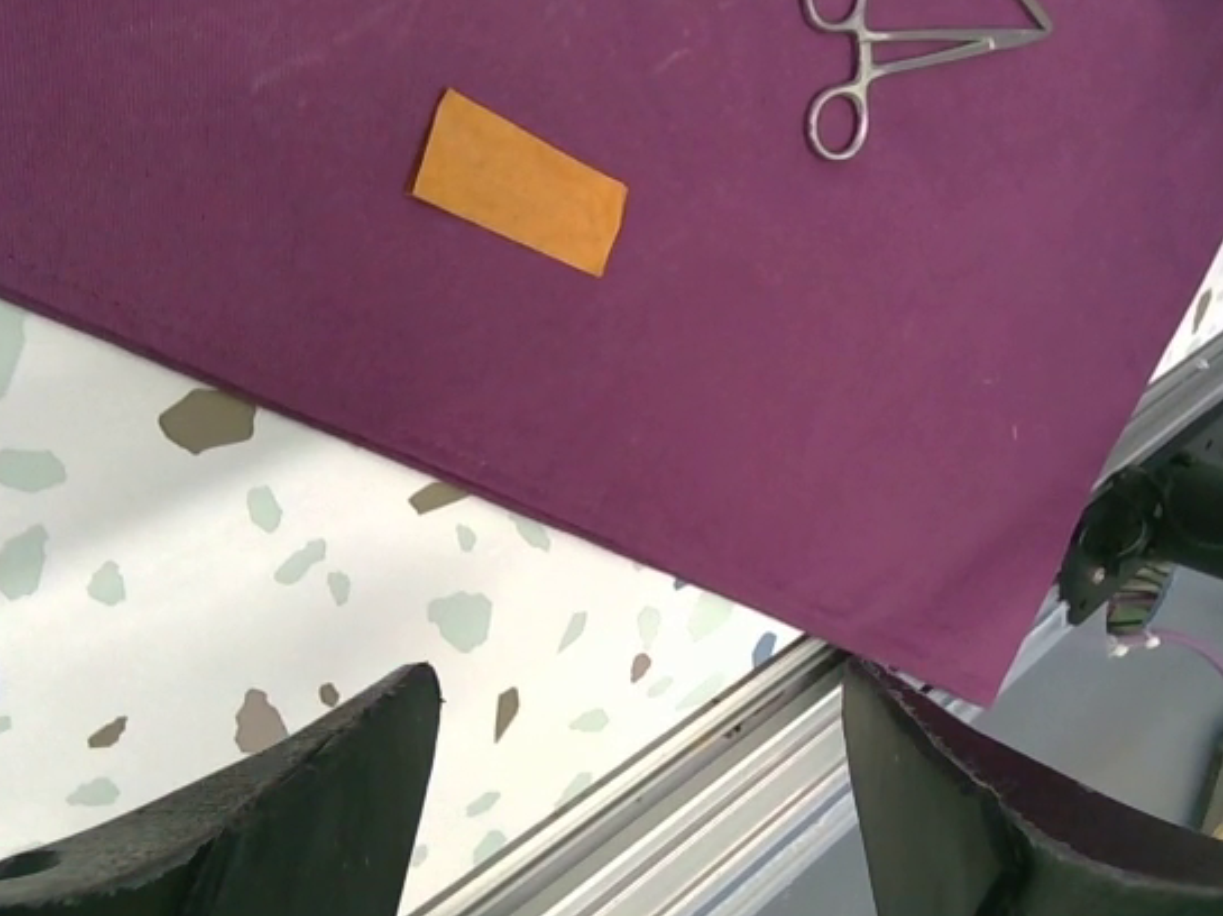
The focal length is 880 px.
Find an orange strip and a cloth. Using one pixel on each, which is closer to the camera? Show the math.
Orange strip: at (488, 171), depth ≈ 20.7 cm
Cloth: at (838, 396), depth ≈ 31.5 cm
Comparison: 20.7 < 31.5
Closer to the camera: orange strip
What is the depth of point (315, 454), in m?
0.21
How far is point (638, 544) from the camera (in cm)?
27.6
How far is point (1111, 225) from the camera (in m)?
0.40
